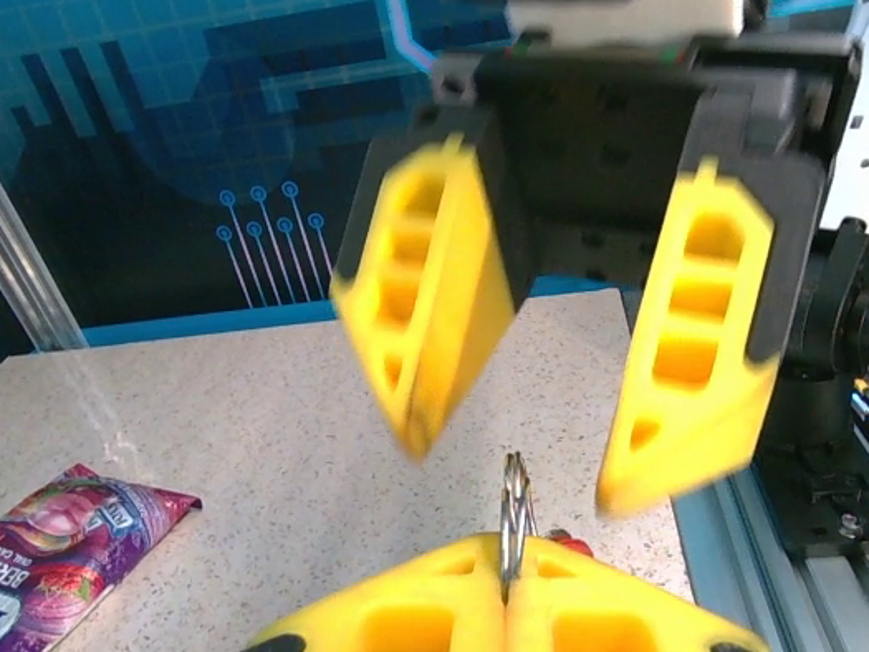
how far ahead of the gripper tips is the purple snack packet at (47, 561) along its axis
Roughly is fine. 217 mm
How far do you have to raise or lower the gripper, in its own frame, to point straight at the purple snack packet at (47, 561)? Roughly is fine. down by 233 mm
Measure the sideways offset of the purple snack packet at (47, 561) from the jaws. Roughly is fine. left by 286 mm
